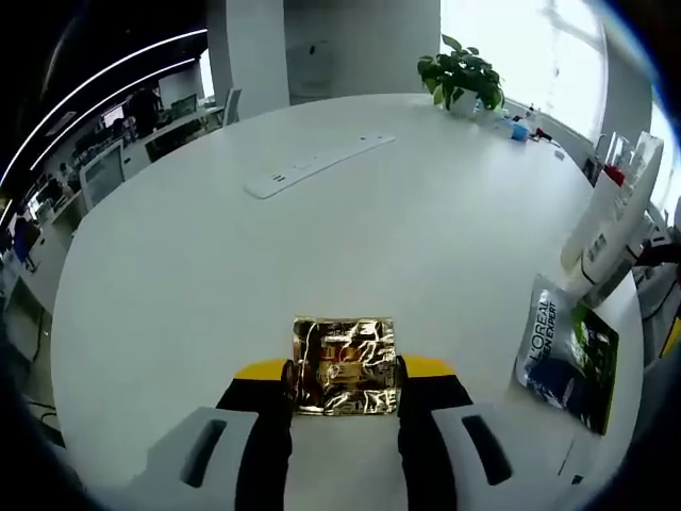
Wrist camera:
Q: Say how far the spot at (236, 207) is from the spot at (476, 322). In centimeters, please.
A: The direct distance between the spot at (236, 207) and the spot at (476, 322) works out to 26.7 centimeters.
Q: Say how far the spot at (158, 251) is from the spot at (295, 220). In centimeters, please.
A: The direct distance between the spot at (158, 251) and the spot at (295, 220) works out to 17.1 centimeters.
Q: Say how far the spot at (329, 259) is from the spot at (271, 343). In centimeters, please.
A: The direct distance between the spot at (329, 259) and the spot at (271, 343) works out to 8.0 centimeters.
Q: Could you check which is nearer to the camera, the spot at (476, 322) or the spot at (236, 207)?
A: Between the spot at (476, 322) and the spot at (236, 207), the one closer to the camera is the spot at (476, 322).
